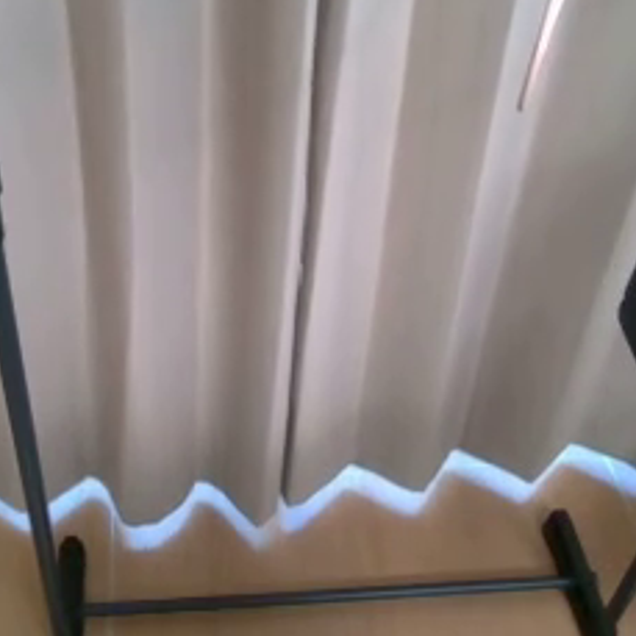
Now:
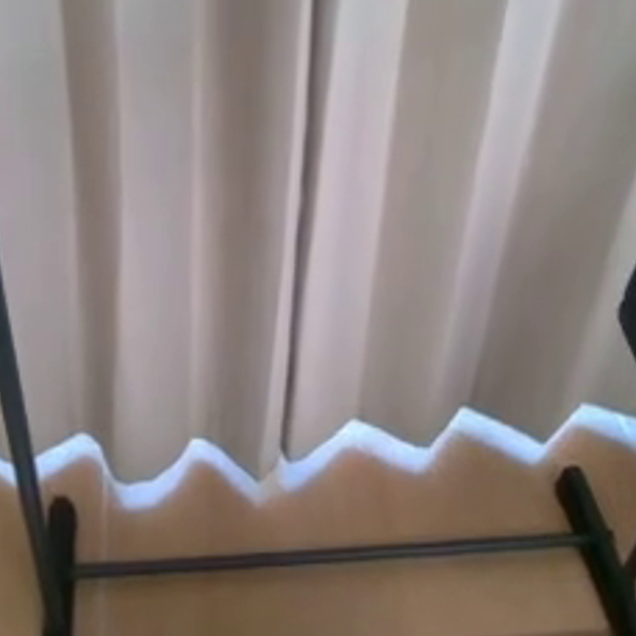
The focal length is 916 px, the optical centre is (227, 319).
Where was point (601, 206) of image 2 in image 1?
[585, 272]
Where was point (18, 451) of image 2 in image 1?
[34, 509]
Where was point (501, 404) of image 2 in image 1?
[491, 446]
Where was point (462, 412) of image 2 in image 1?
[454, 454]
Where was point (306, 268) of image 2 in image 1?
[306, 330]
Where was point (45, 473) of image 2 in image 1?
[56, 513]
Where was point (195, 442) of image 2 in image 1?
[199, 486]
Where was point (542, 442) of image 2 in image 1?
[531, 483]
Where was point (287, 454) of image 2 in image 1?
[287, 498]
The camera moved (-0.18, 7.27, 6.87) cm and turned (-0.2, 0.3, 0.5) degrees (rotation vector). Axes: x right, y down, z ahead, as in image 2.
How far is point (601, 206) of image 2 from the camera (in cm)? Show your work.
Match in image 1: (585, 272)
Lens distortion: small
Corrected for the turn = (585, 272) rotated by (0.2, -0.3, -0.5) degrees = (579, 266)
Parallax in y = 266 − 206 = 60 px
Pixels from centre = 266 − 319 = -53 px
Depth = (focal length × move down − pixels from centre × move ahead) / parallax = (916 × 7.27 − (-53) × 6.87) / 60 = (6659.32 − (-364.11)) / 60 = 7023.43 / 60 = 117.1 cm
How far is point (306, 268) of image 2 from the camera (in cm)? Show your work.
Match in image 1: (306, 330)
Lens distortion: small
Corrected for the turn = (306, 330) rotated by (0.2, -0.3, -0.5) degrees = (301, 326)
Parallax in y = 326 − 268 = 58 px
Pixels from centre = 326 − 319 = 7 px
Depth = (focal length × move down − pixels from centre × move ahead) / parallax = (916 × 7.27 − 7 × 6.87) / 58 = (6659.32 − 48.09) / 58 = 6611.23 / 58 = 114.0 cm
